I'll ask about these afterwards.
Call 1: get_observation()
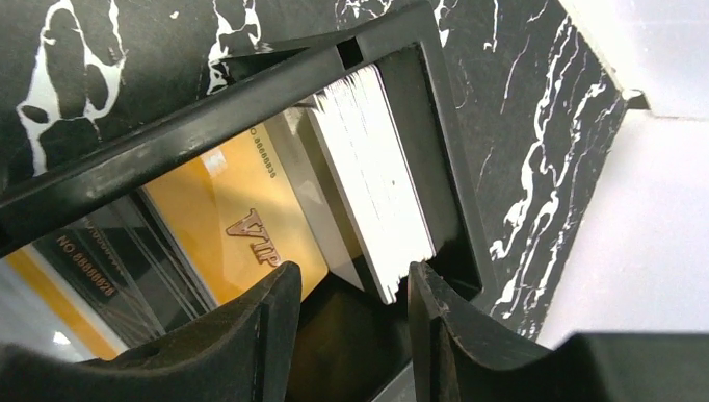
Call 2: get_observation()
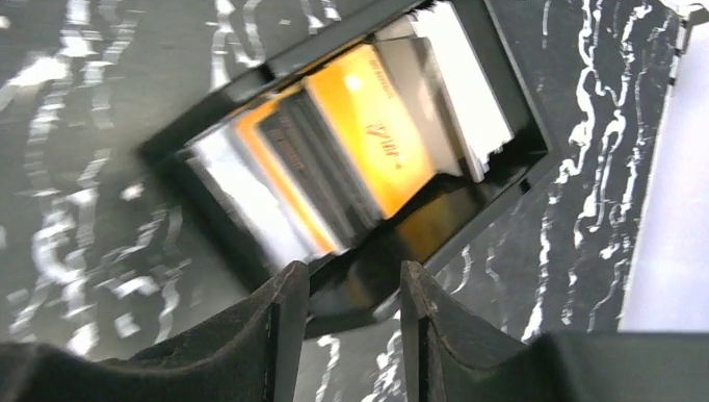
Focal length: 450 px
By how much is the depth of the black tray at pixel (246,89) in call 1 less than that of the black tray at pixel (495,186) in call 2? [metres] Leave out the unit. 0.130
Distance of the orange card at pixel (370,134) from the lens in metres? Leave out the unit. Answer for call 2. 0.261
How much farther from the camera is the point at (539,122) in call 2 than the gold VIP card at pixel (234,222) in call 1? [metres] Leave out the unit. 0.069
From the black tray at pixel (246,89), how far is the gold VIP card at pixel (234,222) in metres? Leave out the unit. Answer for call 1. 0.076
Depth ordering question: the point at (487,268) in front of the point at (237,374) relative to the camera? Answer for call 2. no
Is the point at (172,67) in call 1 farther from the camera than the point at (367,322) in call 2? no
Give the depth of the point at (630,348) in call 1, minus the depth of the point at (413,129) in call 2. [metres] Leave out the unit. -0.244
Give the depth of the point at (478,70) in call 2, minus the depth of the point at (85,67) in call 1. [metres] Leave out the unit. 0.086
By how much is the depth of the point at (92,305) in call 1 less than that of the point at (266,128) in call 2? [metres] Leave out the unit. 0.088
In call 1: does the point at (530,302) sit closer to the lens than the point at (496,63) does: no
